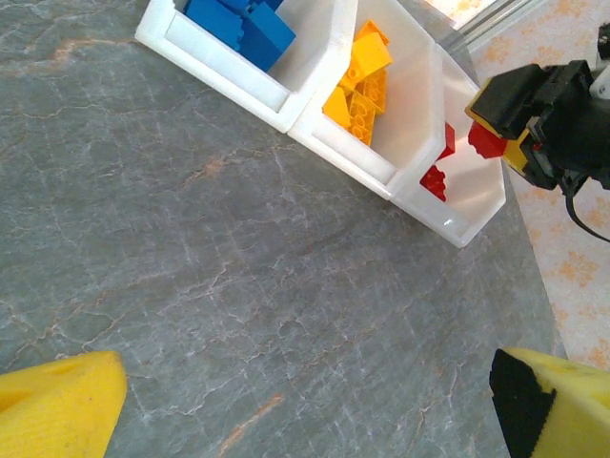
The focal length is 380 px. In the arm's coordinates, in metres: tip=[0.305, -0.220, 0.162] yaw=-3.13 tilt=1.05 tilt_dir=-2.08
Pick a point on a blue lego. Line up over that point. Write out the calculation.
Blue lego: pixel (268, 37)
Where the gripper would land: (128, 379)
Gap right in the picture ≈ 0.053 m
Gap up in the picture ≈ 0.255 m
Picture right, in the arm's axes = (cos(yaw), sin(yaw)) = (cos(-3.13), sin(-3.13)) = (-1.000, -0.012)
Picture up, in the arm's axes = (-sin(yaw), cos(yaw)) = (0.012, -1.000)
Move = gap right × picture right + gap up × picture up = 0.053 × (-1.000, -0.012) + 0.255 × (0.012, -1.000) = (-0.050, -0.256) m
Target = tip + move = (0.305, -0.220) + (-0.050, -0.256) = (0.255, -0.476) m
Length of the move = √((-0.050)² + (-0.256)²) = 0.261 m
Lined up before moving (within 0.02 m)? 0.261 ≥ 0.02, so no
